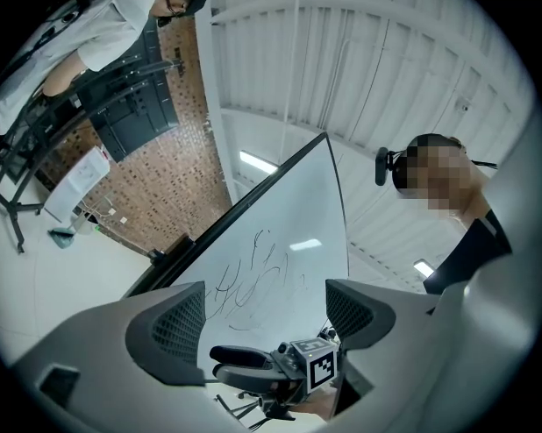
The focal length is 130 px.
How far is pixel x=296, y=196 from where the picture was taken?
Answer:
I'd say 353 mm.
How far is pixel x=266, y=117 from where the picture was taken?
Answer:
I'd say 1544 mm.
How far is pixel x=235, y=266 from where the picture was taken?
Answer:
I'd say 245 mm.
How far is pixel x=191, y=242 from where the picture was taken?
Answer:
I'd say 174 mm.
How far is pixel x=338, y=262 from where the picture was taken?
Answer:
I'd say 748 mm.
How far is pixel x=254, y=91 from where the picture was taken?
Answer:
I'd say 1483 mm.
